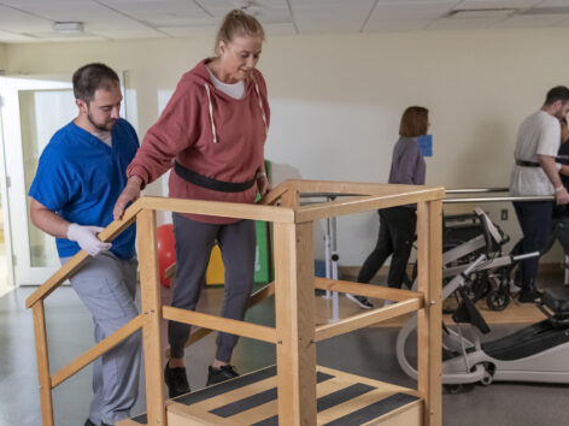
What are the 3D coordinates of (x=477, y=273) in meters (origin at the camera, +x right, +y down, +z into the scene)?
(1.21, 0.38, 4.44)

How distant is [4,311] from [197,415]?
435cm

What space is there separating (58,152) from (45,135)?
4372 mm

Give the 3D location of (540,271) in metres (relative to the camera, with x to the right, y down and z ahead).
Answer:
(2.47, 0.56, 6.82)

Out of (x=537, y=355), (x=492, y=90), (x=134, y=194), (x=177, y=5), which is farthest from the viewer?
(x=492, y=90)

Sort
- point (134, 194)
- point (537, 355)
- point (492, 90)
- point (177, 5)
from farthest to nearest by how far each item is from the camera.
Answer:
point (492, 90) > point (177, 5) > point (537, 355) > point (134, 194)

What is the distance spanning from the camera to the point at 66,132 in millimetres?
2885

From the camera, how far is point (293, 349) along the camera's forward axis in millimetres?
1868

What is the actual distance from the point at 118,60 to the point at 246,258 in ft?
15.1

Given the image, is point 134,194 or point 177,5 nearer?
point 134,194

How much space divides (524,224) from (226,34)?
12.1ft

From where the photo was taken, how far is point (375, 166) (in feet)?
22.6

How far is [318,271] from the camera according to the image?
6610 millimetres

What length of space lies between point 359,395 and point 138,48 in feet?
17.1

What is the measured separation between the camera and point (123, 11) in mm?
5107

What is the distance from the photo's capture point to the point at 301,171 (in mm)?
6964

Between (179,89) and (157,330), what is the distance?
2.97 ft

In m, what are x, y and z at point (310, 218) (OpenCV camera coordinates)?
(0.07, 0.01, 1.83)

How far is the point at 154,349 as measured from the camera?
7.62 ft

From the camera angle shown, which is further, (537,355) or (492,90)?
(492,90)

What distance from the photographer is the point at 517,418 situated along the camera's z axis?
3581 millimetres

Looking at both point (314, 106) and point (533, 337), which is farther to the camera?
point (314, 106)

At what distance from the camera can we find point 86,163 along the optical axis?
9.41 ft
